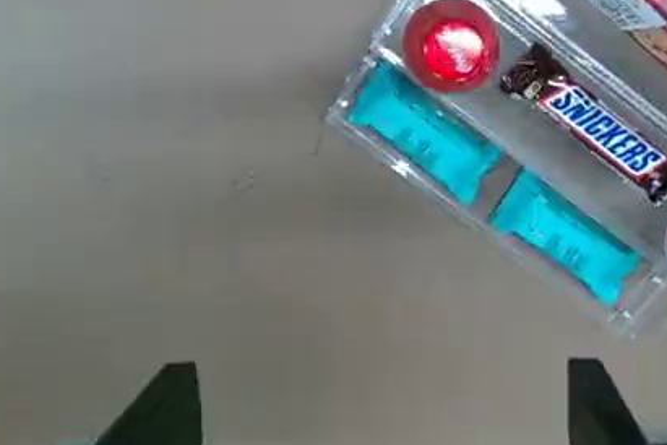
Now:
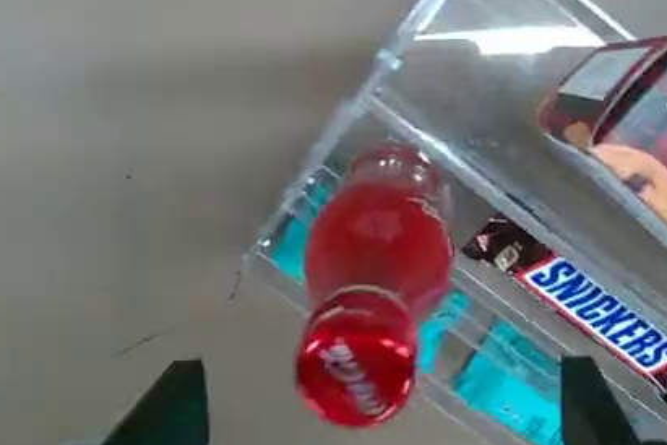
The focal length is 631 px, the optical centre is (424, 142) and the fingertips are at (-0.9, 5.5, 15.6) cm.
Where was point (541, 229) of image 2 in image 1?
[556, 51]
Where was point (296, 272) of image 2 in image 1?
[367, 120]
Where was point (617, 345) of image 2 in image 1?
[614, 154]
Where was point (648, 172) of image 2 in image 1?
out of view
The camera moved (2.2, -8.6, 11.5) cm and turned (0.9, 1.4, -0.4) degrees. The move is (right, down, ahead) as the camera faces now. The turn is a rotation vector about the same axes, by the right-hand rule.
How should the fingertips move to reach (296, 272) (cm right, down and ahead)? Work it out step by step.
Same point in image 1: (367, 120)
Lens distortion: small
With the camera's turn undone = (367, 120) rotated by (-0.9, -1.4, 0.4) degrees = (352, 129)
Shift in y = 129 - 272 = -143 px
Pixels from centre = 129 - 142 = -13 px
Depth = (focal length * move down - pixels from centre * move ahead) / shift = (631 * (-8.6) - (-13) * 11.5) / (-143) = (-5426.6 - (-149.5)) / (-143) = -5277.1 / (-143) = 36.9 cm
Right of the camera = (x - centre x) * depth / focal length = (296 - 424) * 36.9 / 631 = -7.5 cm
Down from the camera = (y - centre y) * depth / focal length = (272 - 142) * 36.9 / 631 = 7.6 cm
Offset = (right, down, depth) - fingertips = (-7.5, 7.6, 36.9) - (-0.9, 5.5, 15.6) = (-6.6, 2.1, 21.3) cm
Between the fingers? no
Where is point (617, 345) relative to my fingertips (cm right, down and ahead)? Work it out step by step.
Same point in image 1: (614, 154)
Lens distortion: small
With the camera's turn undone = (614, 154) rotated by (-0.9, -1.4, 0.4) degrees = (597, 165)
Shift in y = 165 - 345 = -180 px
Pixels from centre = 165 - 142 = 23 px
Depth = (focal length * move down - pixels from centre * move ahead) / shift = (631 * (-8.6) - 23 * 11.5) / (-180) = (-5426.6 - 264.5) / (-180) = -5691.1 / (-180) = 31.6 cm
Right of the camera = (x - centre x) * depth / focal length = (617 - 424) * 31.6 / 631 = 9.7 cm
Down from the camera = (y - centre y) * depth / focal length = (345 - 142) * 31.6 / 631 = 10.2 cm
Offset = (right, down, depth) - fingertips = (9.7, 10.2, 31.6) - (-0.9, 5.5, 15.6) = (10.6, 4.7, 16.0) cm
Between the fingers? no
